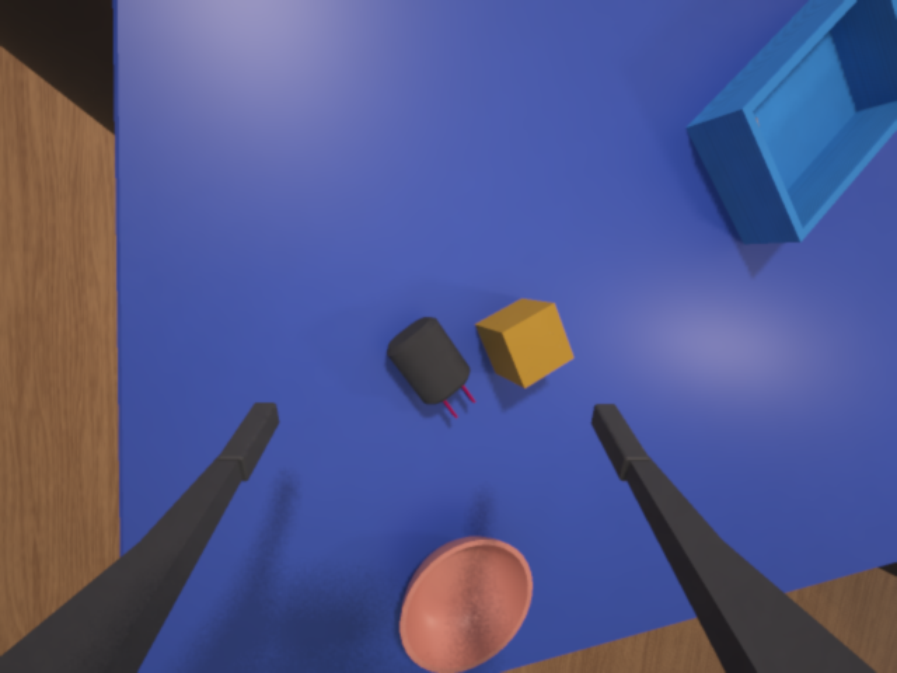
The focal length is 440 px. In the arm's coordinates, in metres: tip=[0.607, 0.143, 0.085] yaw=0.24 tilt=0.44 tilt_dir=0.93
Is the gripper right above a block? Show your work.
Block: at (524, 341)
Where the gripper would land: (371, 351)
Error right in the image ≈ 0.072 m
Error up in the image ≈ 0.007 m
Image right, in the arm's axes = (cos(yaw), sin(yaw)) = (cos(0.24), sin(0.24)) = (0.971, 0.238)
Image up, in the arm's axes = (-sin(yaw), cos(yaw)) = (-0.238, 0.971)
Move = error right × image right + error up × image up = 0.072 × (0.971, 0.238) + 0.007 × (-0.238, 0.971) = (0.068, 0.024) m
Target = tip + move = (0.607, 0.143) + (0.068, 0.024) = (0.675, 0.167) m
Length of the move = √(0.068² + 0.024²) = 0.072 m
Lined up (within 0.02 m)? 0.072 ≥ 0.02, so no
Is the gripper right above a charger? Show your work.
Charger: at (429, 362)
Where the gripper would land: (371, 351)
Error right in the image ≈ 0.024 m
Error up in the image ≈ -0.003 m
Image right, in the arm's axes = (cos(yaw), sin(yaw)) = (cos(0.24), sin(0.24)) = (0.971, 0.238)
Image up, in the arm's axes = (-sin(yaw), cos(yaw)) = (-0.238, 0.971)
Move = error right × image right + error up × image up = 0.024 × (0.971, 0.238) + (-0.003) × (-0.238, 0.971) = (0.024, 0.003) m
Target = tip + move = (0.607, 0.143) + (0.024, 0.003) = (0.631, 0.146) m
Length of the move = √(0.024² + 0.003²) = 0.024 m
Lined up (within 0.02 m)? 0.024 ≥ 0.02, so no
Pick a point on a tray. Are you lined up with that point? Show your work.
Tray: at (802, 118)
Where the gripper would land: (371, 351)
Error right in the image ≈ 0.310 m
Error up in the image ≈ 0.149 m
Image right, in the arm's axes = (cos(yaw), sin(yaw)) = (cos(0.24), sin(0.24)) = (0.971, 0.238)
Image up, in the arm's axes = (-sin(yaw), cos(yaw)) = (-0.238, 0.971)
Move = error right × image right + error up × image up = 0.310 × (0.971, 0.238) + 0.149 × (-0.238, 0.971) = (0.266, 0.218) m
Target = tip + move = (0.607, 0.143) + (0.266, 0.218) = (0.873, 0.361) m
Length of the move = √(0.266² + 0.218²) = 0.344 m
Lined up (within 0.02 m)? 0.344 ≥ 0.02, so no
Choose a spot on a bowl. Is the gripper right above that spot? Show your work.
Bowl: at (464, 603)
Where the gripper would land: (371, 351)
Error right in the image ≈ 0.053 m
Error up in the image ≈ -0.161 m
Image right, in the arm's axes = (cos(yaw), sin(yaw)) = (cos(0.24), sin(0.24)) = (0.971, 0.238)
Image up, in the arm's axes = (-sin(yaw), cos(yaw)) = (-0.238, 0.971)
Move = error right × image right + error up × image up = 0.053 × (0.971, 0.238) + (-0.161) × (-0.238, 0.971) = (0.090, -0.144) m
Target = tip + move = (0.607, 0.143) + (0.090, -0.144) = (0.697, -0.001) m
Length of the move = √(0.090² + (-0.144)²) = 0.170 m
Lined up (within 0.02 m)? 0.170 ≥ 0.02, so no
